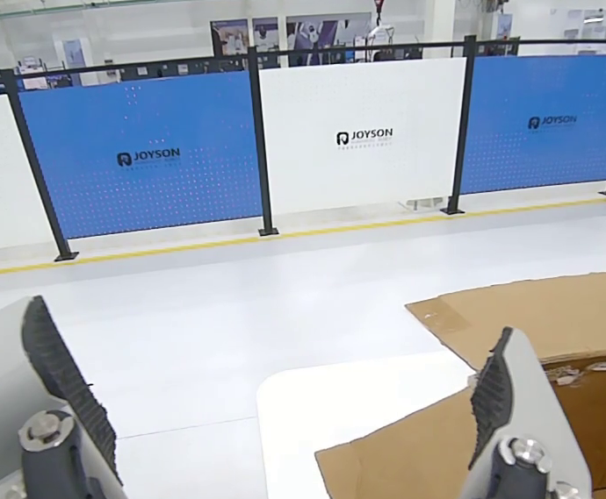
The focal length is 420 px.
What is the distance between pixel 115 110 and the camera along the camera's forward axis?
2578 mm

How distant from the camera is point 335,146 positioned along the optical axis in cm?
290.9

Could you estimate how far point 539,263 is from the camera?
236.5cm

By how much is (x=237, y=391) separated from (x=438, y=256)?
152.3 centimetres

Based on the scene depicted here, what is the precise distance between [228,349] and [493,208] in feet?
8.025

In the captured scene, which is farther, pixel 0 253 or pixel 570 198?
pixel 570 198

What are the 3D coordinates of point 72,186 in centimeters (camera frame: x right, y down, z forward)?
(-146.3, -40.6, 264.7)

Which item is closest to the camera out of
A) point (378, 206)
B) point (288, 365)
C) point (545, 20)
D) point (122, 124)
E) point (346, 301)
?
point (288, 365)

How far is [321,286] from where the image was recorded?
2.207 meters

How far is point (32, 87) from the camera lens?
253.4cm

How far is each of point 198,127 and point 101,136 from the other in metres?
0.591

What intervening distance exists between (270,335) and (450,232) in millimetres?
1576

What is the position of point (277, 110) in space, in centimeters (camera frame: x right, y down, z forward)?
(-15.9, -87.1, 276.7)

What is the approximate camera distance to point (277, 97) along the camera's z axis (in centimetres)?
274.5

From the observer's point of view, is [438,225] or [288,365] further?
[438,225]

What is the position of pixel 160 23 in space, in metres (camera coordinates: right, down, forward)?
(-2.862, -4.525, 8.792)

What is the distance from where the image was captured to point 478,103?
3.023 m

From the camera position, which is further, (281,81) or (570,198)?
(570,198)

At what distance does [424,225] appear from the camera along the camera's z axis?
9.725 ft

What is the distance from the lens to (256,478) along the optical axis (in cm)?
114.4

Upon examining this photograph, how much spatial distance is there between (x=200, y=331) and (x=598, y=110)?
3.260 meters

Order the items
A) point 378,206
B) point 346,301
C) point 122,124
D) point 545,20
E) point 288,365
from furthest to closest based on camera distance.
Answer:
point 545,20
point 378,206
point 122,124
point 346,301
point 288,365

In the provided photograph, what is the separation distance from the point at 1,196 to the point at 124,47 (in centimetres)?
743.7
